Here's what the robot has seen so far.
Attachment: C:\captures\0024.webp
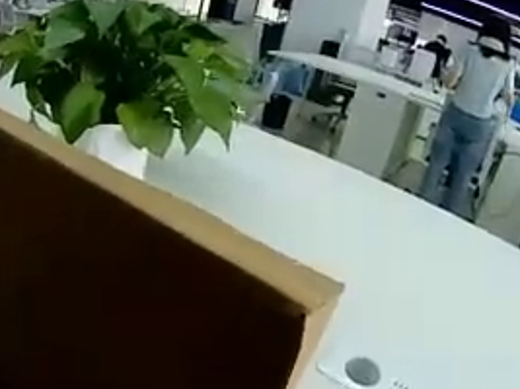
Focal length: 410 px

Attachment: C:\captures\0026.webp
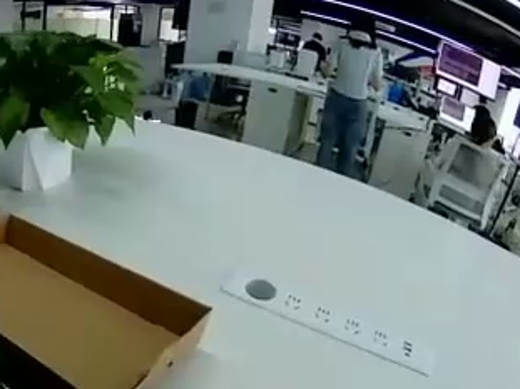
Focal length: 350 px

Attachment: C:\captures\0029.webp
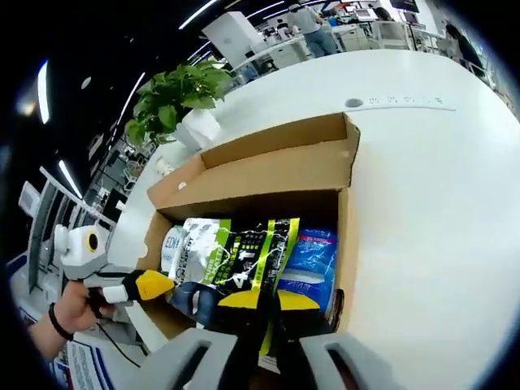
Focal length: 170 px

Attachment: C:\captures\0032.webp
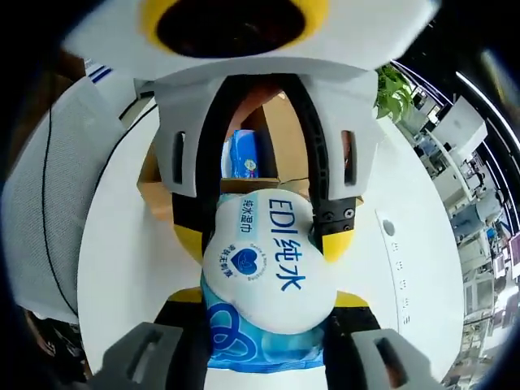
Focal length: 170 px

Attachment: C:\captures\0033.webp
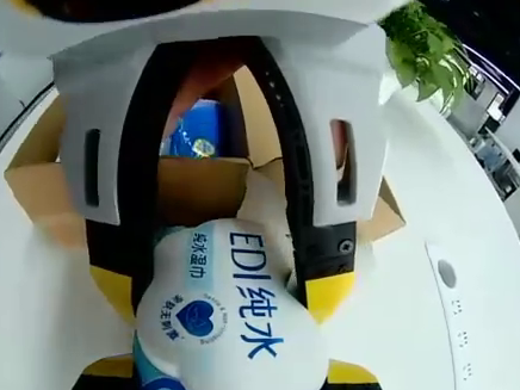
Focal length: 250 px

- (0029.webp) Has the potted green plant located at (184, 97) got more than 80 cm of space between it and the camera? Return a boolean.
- false
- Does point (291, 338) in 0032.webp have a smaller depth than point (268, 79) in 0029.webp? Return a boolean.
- true
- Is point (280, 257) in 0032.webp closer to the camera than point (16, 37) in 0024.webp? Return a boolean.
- true
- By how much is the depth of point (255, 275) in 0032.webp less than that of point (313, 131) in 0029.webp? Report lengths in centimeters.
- 14.8 cm
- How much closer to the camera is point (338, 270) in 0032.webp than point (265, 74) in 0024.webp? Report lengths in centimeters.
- 363.7 cm
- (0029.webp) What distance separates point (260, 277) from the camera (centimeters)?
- 12.3 cm
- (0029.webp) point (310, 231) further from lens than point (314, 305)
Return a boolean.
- true
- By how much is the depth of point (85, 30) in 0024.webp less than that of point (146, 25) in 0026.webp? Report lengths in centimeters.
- 506.6 cm
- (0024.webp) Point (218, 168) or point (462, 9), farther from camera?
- point (462, 9)
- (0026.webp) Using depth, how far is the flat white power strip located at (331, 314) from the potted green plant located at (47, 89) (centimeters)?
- 54.2 cm
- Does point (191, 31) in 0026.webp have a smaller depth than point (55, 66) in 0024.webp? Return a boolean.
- false
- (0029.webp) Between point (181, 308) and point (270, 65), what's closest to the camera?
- point (181, 308)
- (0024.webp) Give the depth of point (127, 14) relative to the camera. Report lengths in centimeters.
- 44.5 cm
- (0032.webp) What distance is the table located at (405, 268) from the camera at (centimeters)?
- 26.3 cm
